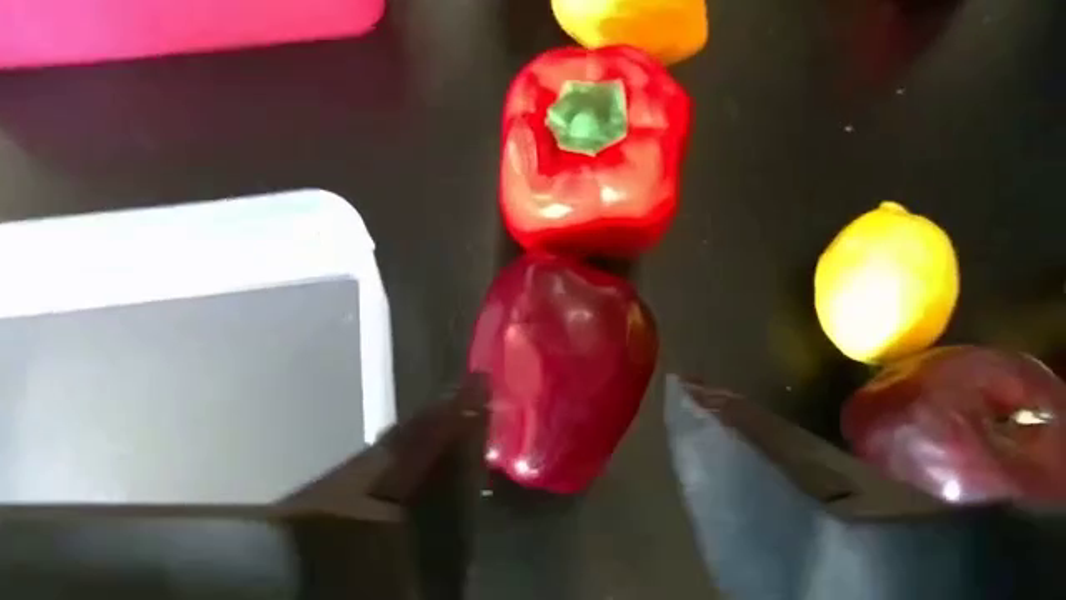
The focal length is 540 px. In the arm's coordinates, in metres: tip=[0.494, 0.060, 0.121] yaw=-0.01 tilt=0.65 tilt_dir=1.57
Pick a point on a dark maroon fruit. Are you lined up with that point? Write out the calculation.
Dark maroon fruit: pixel (562, 370)
Going straight down, the gripper lands at: (573, 423)
Offset right in the picture ≈ -0.003 m
Offset up in the picture ≈ 0.015 m
Picture right, in the arm's axes = (cos(yaw), sin(yaw)) = (cos(-0.01), sin(-0.01)) = (1.000, -0.010)
Picture up, in the arm's axes = (-sin(yaw), cos(yaw)) = (0.010, 1.000)
Move = offset right × picture right + offset up × picture up = -0.003 × (1.000, -0.010) + 0.015 × (0.010, 1.000) = (-0.003, 0.015) m
Goal = tip + move = (0.494, 0.060) + (-0.003, 0.015) = (0.491, 0.075) m
Length of the move = √((-0.003)² + 0.015²) = 0.015 m
Lined up (within 0.02 m)? 0.015 < 0.02, so yes
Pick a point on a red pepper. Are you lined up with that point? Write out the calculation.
Red pepper: pixel (595, 147)
Going straight down, the gripper lands at: (573, 423)
Offset right in the picture ≈ 0.010 m
Offset up in the picture ≈ 0.094 m
Picture right, in the arm's axes = (cos(yaw), sin(yaw)) = (cos(-0.01), sin(-0.01)) = (1.000, -0.010)
Picture up, in the arm's axes = (-sin(yaw), cos(yaw)) = (0.010, 1.000)
Move = offset right × picture right + offset up × picture up = 0.010 × (1.000, -0.010) + 0.094 × (0.010, 1.000) = (0.011, 0.094) m
Goal = tip + move = (0.494, 0.060) + (0.011, 0.094) = (0.505, 0.154) m
Length of the move = √(0.011² + 0.094²) = 0.095 m
Lined up (within 0.02 m)? 0.095 ≥ 0.02, so no
